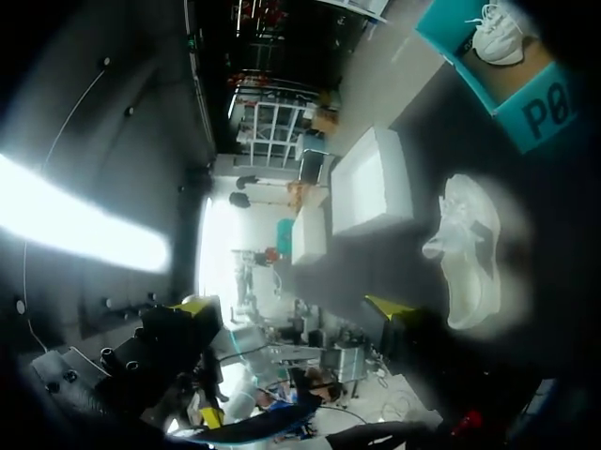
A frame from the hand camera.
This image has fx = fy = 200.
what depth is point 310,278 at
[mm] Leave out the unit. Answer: 1438
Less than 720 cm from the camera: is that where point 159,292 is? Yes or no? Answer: Yes.
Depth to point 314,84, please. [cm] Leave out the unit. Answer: 292.4
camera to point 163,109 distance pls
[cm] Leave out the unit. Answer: 241.2
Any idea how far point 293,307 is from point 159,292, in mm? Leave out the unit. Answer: 2982
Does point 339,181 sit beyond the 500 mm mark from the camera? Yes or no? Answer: Yes.
